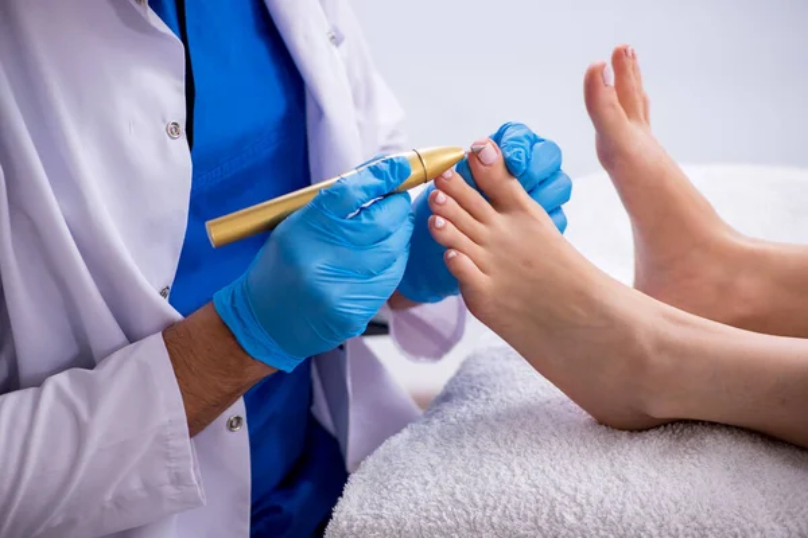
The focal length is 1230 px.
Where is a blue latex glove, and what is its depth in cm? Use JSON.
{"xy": [323, 271], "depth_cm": 68.8}
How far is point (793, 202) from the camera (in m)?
0.996
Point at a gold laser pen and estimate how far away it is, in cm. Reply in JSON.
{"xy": [305, 195], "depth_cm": 70.2}
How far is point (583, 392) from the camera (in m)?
0.760
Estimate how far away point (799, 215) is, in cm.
98.3
